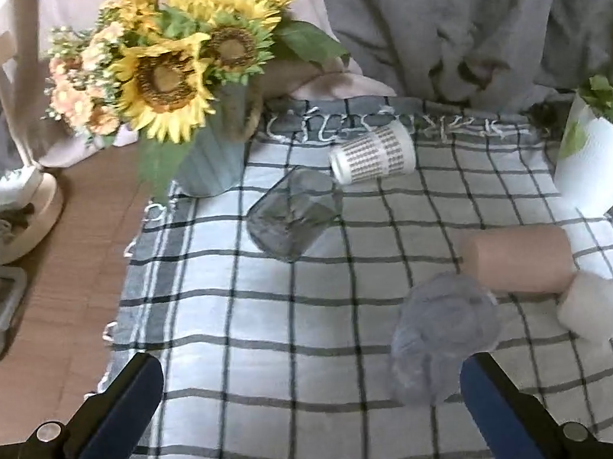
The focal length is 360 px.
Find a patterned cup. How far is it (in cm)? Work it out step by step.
Location: (372, 154)
Endpoints: (367, 133), (377, 178)
Size in pixels = √((377 - 367)² + (178 - 133)²) = 46 px
Actual size ≈ 5.8 cm
Depth = focal length × actual size / size in pixels = 360 × 5.8 / 46 = 45.4 cm
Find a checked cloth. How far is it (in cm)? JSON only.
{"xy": [292, 419], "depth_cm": 28.6}
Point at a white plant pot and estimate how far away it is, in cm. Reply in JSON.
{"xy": [603, 168], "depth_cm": 35.9}
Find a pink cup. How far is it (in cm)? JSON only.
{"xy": [517, 259], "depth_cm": 31.4}
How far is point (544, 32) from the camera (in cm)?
36.2
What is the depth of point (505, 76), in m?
0.432
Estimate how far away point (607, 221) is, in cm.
41.6
